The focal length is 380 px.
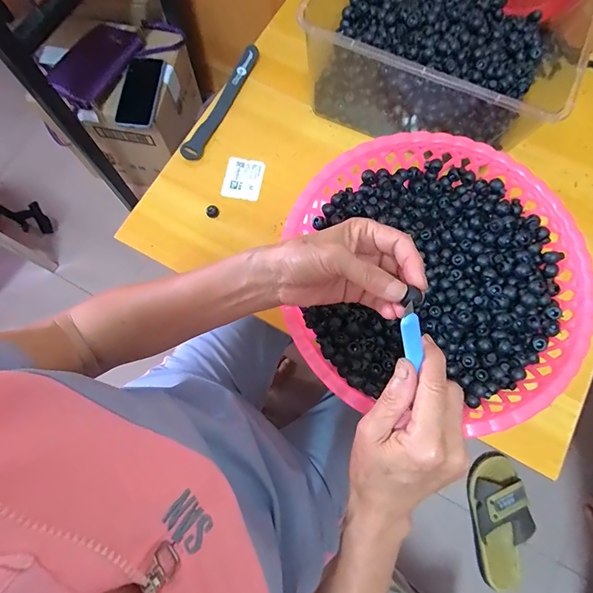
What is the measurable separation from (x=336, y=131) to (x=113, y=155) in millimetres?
690

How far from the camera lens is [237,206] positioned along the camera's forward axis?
49.8cm

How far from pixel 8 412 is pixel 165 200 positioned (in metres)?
0.352

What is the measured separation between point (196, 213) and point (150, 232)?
0.063 meters

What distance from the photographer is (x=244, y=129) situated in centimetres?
52.4

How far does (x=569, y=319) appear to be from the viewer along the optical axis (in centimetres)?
37.9

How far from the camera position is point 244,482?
34.2 cm

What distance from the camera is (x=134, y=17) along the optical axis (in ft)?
2.786

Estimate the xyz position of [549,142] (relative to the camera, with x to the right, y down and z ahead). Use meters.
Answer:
(0.359, -0.219, 0.541)

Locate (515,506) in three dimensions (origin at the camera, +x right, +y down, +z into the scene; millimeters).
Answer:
(465, 448, 809)

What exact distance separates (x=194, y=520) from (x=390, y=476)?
0.129 meters

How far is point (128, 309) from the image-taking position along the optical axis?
1.056 feet

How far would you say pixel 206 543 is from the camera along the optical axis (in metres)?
0.230

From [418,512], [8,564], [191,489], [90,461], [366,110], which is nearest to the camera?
[8,564]

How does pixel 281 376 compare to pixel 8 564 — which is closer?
pixel 8 564

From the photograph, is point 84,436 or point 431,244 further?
point 431,244

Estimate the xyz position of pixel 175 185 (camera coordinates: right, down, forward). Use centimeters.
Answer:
(-16.2, -14.8, 50.0)

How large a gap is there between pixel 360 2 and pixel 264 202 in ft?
0.954

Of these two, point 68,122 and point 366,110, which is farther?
point 68,122

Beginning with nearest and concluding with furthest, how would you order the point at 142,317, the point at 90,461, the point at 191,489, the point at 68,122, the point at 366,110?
the point at 90,461 < the point at 191,489 < the point at 142,317 < the point at 366,110 < the point at 68,122

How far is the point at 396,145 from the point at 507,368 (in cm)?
25.8

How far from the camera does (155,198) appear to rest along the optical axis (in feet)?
1.615

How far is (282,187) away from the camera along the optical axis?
0.510m
